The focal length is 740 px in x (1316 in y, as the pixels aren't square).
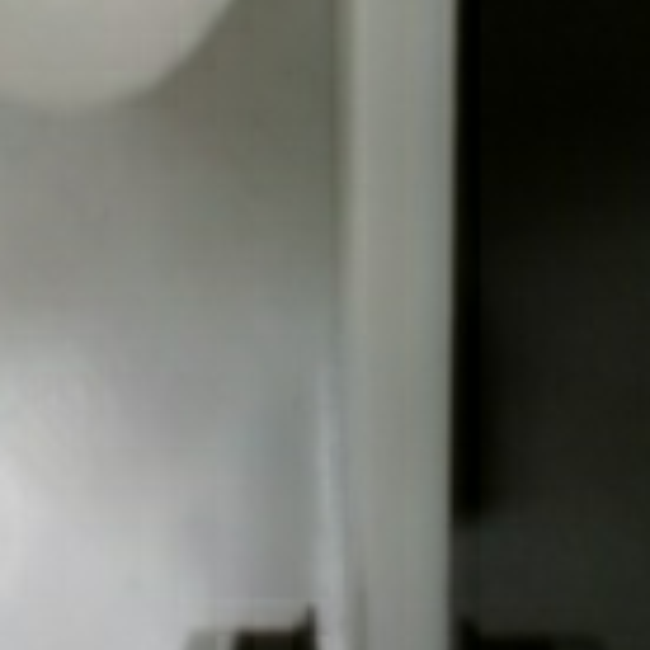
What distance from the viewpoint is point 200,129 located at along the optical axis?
9.3cm

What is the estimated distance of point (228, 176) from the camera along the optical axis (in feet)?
0.31

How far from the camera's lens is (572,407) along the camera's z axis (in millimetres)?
103

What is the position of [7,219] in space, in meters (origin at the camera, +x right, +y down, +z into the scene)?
(-0.040, -0.008, 0.095)

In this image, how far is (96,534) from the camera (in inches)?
4.15

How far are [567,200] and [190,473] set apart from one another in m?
0.06

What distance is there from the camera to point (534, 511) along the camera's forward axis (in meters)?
0.11

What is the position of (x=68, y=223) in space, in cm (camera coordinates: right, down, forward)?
(-3.3, -0.7, 9.5)

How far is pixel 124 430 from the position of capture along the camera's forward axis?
102 mm

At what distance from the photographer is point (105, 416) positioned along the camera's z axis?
10.2 centimetres

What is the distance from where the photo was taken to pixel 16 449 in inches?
4.01

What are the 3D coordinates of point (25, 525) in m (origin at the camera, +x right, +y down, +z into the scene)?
(-0.041, 0.016, 0.104)

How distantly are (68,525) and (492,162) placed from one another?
0.211 feet

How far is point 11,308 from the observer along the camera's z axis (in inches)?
3.84

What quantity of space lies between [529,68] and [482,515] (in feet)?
0.12
